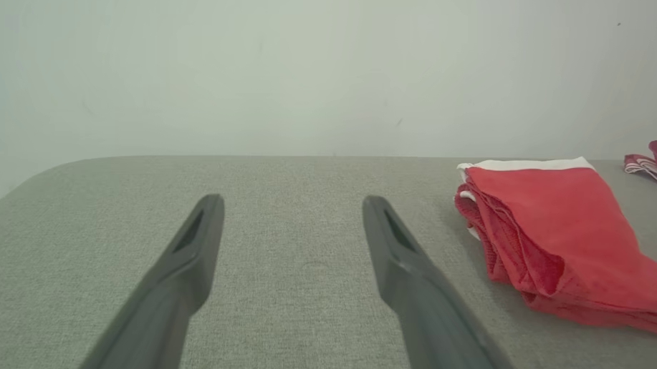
Estimate depth: the surface at (429, 312). No need to be exact.
8 cm
How far does the surface at (525, 13) lie from the point of view of this shot? No need to be exact.
65 cm
What's the z-distance of the surface at (272, 161) from the camera? No need to be exact.
46 cm
please estimate depth for the surface at (655, 23)
No need to be exact.
70 cm
